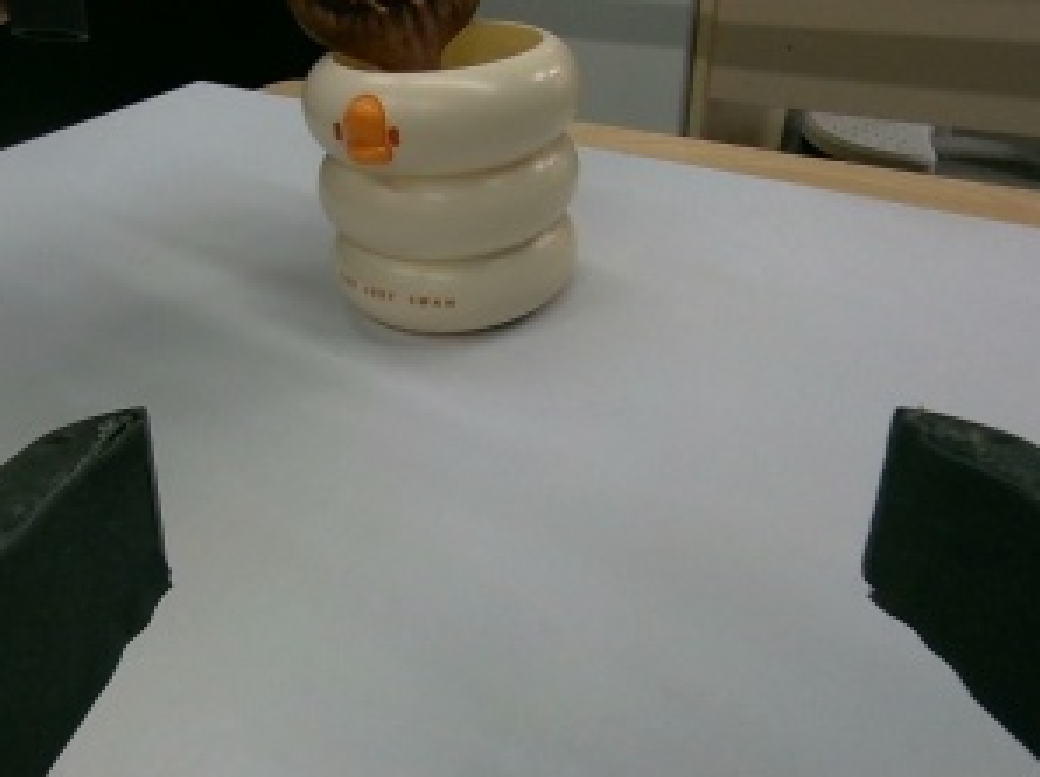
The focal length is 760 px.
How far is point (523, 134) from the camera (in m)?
0.258
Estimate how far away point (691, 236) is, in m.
0.357
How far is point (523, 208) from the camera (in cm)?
27.4
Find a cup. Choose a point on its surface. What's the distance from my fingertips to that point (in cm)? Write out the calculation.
Where the fingertips would meet: pixel (502, 446), depth ≈ 11.2 cm
Cup: pixel (449, 180), depth ≈ 26.3 cm
Ahead = object depth - fingertip depth = 26.3 - 11.2 = 15.1 cm
Right of the fingertips ≈ -0.6 cm
Down from the fingertips ≈ -8.1 cm
Total distance = √(ahead² + right² + down²) = √(15.1² + (-0.6)² + (-8.1)²) = 17.1 cm
